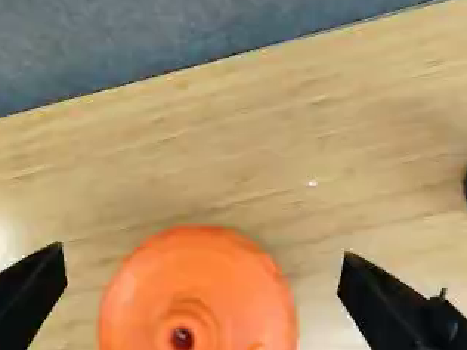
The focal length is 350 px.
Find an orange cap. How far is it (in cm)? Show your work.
Position in the image: (198, 312)
Endpoints: (99, 332), (296, 332)
Apparent span = 296 − 99 = 197 px
Real span ≈ 6.8 cm
Distance = focal length × real span / apparent span = 350 × 6.8 / 197 = 12.1 cm
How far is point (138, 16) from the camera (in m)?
0.322
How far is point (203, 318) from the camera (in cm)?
11.1
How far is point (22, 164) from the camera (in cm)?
37.0
